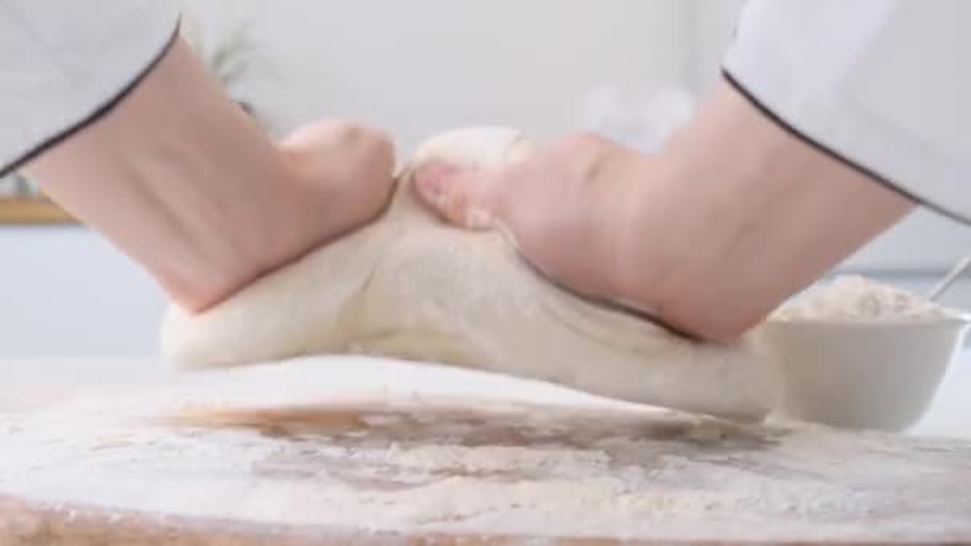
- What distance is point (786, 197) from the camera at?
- 80.3 centimetres
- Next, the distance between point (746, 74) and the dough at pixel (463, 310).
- 22.1 centimetres
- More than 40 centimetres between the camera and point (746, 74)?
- yes
